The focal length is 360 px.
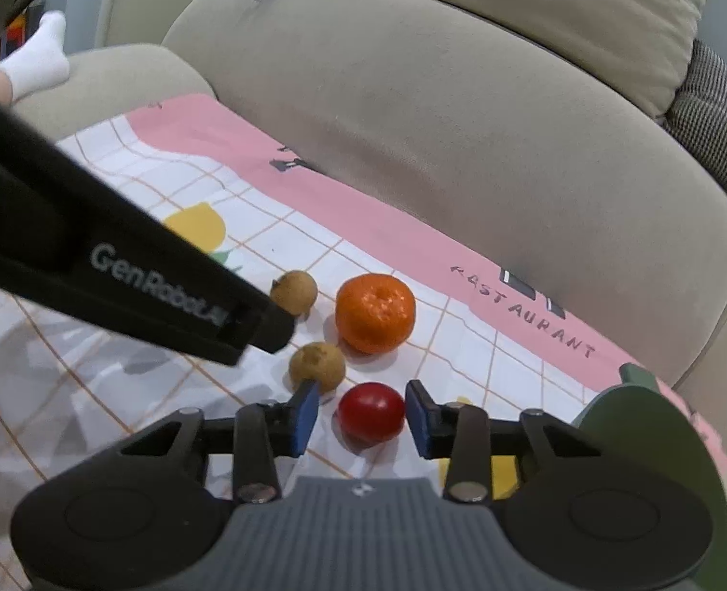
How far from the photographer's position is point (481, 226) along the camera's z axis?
0.376 metres

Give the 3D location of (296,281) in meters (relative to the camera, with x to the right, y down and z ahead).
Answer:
(-0.038, -0.008, 0.204)

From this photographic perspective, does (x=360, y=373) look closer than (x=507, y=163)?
Yes

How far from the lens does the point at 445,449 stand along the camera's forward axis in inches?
3.95

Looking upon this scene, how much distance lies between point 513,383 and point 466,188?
22.3 cm

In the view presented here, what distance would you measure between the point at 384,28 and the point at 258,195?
27.4 cm

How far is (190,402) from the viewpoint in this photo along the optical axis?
0.152 m

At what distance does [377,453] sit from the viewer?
0.166 m

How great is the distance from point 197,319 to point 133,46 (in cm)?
63.3

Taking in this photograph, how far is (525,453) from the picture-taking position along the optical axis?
0.240 feet

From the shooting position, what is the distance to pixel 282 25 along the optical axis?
0.386 meters

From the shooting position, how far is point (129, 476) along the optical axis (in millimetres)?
51

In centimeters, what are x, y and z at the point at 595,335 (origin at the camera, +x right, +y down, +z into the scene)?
(25.4, 4.2, 33.7)

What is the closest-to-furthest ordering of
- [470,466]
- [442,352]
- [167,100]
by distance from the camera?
[470,466], [442,352], [167,100]

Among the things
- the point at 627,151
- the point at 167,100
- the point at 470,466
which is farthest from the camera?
the point at 167,100

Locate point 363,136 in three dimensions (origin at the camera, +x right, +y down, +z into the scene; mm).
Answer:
(0, -184, 391)

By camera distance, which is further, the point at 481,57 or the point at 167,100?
the point at 167,100

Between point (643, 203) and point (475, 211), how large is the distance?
20.9 cm

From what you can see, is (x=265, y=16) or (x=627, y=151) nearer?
(x=627, y=151)

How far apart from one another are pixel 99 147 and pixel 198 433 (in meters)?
0.382

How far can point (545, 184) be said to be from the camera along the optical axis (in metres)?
0.344

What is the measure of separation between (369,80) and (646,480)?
1.441ft

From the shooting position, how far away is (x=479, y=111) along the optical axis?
34.8cm
